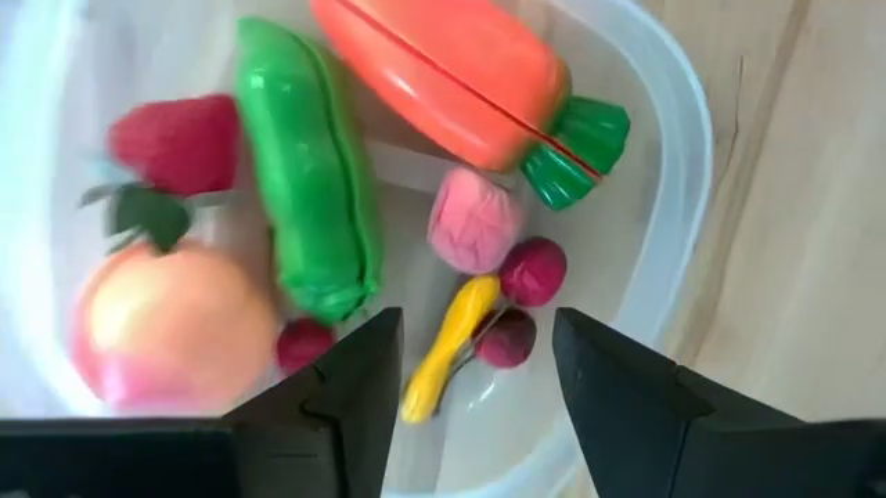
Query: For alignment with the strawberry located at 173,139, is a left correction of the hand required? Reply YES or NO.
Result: YES
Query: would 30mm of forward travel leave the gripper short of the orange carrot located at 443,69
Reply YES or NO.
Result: NO
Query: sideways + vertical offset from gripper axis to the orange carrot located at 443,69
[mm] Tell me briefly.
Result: You'd move 11mm left and 60mm up.
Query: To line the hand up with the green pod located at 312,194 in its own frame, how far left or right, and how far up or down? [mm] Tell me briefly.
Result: Move 45mm left and 30mm up.
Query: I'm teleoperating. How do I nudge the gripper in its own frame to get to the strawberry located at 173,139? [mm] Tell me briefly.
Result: You'd move 78mm left, 44mm up and 17mm forward.
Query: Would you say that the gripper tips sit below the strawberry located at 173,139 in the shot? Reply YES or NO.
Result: YES.
